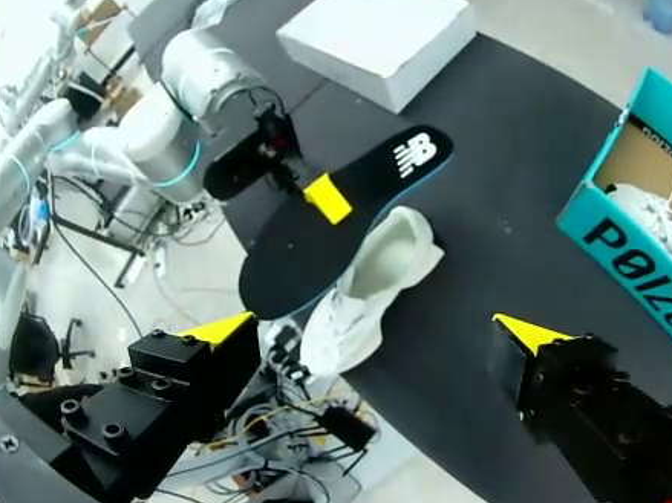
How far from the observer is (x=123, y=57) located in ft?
10.687

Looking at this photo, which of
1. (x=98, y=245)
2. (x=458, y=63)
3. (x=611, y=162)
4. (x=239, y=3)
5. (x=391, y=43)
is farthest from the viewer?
(x=98, y=245)

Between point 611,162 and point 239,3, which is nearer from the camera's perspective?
point 611,162

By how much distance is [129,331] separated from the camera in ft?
6.119

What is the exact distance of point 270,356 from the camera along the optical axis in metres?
1.238

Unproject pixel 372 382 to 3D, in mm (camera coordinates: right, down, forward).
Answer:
(53, 212, 487)

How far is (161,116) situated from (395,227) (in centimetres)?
35.2

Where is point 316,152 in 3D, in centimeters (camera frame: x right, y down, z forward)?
(-4.3, -20.0, 63.5)

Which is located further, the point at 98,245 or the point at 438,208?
the point at 98,245

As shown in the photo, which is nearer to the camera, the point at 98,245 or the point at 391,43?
the point at 391,43

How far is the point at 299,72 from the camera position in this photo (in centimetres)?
72.3

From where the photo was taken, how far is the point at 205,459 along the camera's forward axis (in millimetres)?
804

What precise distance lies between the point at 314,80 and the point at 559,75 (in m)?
0.558

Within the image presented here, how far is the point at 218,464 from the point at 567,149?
1.222 metres

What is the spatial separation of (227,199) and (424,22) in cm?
51.3

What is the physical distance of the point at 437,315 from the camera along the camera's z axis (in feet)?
1.557

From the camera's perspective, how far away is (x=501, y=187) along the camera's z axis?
0.477 meters

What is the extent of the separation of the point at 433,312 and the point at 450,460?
0.824ft

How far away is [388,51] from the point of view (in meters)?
0.511

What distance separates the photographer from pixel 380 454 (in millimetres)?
1031

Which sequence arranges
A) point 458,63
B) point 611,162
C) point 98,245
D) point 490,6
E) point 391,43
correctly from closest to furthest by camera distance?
point 611,162 → point 391,43 → point 458,63 → point 490,6 → point 98,245

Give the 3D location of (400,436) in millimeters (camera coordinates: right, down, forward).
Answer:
(206, 679, 1021)

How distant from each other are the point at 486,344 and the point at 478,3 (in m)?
2.110
